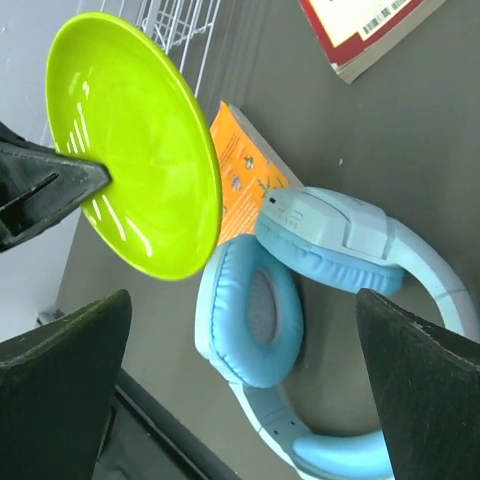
Question: Is the lime-green plate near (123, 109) beyond where the jaws end up after a 30 cm advance along their pointing direction?
Answer: Nope

Question: Hey, is the hand aimed at the lime-green plate to within about 4 cm?
Answer: Nope

